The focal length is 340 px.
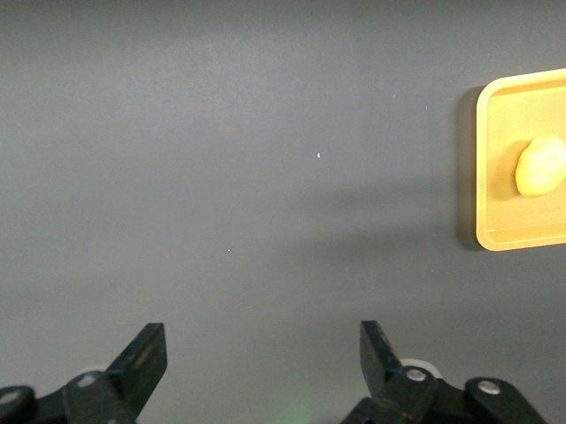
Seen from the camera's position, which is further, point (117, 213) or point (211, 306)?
point (211, 306)

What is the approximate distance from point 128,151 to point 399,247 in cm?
47.3

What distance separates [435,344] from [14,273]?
0.775 metres

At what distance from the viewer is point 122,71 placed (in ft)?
1.695

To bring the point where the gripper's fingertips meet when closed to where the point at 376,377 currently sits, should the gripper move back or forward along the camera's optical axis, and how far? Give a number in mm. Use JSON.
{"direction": "back", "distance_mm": 41}

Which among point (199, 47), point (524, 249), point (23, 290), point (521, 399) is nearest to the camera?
point (521, 399)

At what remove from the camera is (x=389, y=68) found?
50.5cm

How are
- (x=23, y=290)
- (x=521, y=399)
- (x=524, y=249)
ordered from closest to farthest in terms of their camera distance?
(x=521, y=399) → (x=524, y=249) → (x=23, y=290)

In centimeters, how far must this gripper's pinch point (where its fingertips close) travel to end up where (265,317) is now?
47.4

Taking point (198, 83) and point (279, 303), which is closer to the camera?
point (198, 83)

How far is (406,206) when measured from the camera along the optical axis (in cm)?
56.0

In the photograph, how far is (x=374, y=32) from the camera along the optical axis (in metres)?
0.493

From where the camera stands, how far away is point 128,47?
19.98 inches

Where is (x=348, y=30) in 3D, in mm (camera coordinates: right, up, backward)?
(90, 269, -494)

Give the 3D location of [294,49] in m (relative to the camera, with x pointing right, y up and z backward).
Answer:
(0.013, 0.246, -0.502)

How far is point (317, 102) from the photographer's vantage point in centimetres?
52.1

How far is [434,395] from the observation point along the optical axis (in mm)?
99

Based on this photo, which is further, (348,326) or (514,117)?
(348,326)

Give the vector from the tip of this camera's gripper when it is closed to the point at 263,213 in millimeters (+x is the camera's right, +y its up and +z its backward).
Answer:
(-27, 66, -405)

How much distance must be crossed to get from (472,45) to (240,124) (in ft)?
1.185

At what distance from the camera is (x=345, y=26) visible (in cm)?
49.2

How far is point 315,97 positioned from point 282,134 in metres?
0.074

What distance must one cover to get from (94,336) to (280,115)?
0.536 metres

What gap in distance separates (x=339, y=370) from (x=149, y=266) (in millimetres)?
401

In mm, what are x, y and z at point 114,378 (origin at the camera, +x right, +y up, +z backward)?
(-57, -54, -114)

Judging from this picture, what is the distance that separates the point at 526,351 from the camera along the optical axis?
0.625 metres

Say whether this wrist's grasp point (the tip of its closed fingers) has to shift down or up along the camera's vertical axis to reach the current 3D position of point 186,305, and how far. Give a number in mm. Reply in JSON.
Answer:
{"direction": "down", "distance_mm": 100}
